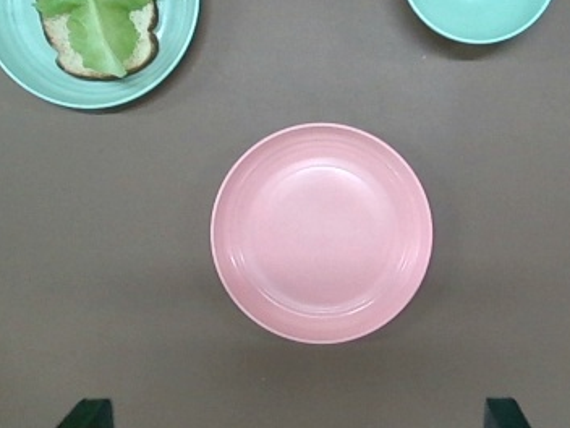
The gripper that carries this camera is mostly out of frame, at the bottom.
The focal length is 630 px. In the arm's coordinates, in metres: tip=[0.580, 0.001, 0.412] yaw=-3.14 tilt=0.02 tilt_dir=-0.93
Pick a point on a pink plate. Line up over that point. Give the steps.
Pink plate: pixel (323, 232)
Where the gripper would land: (335, 210)
Gap right in the picture ~ -0.011 m
Gap up in the picture ~ -0.021 m
Picture right, in the arm's axes = (cos(yaw), sin(yaw)) = (cos(-3.14), sin(-3.14)) = (-1.000, -0.002)
Picture up, in the arm's axes = (-sin(yaw), cos(yaw)) = (0.002, -1.000)
Move = gap right * picture right + gap up * picture up = -0.011 * (-1.000, -0.002) + (-0.021) * (0.002, -1.000) = (0.011, 0.021) m
Goal = tip + move = (0.580, 0.001) + (0.011, 0.021) = (0.591, 0.022) m
Length of the move = sqrt(0.011**2 + 0.021**2) = 0.024 m
Lined up before moving (within 0.02 m)? 0.024 >= 0.02, so no
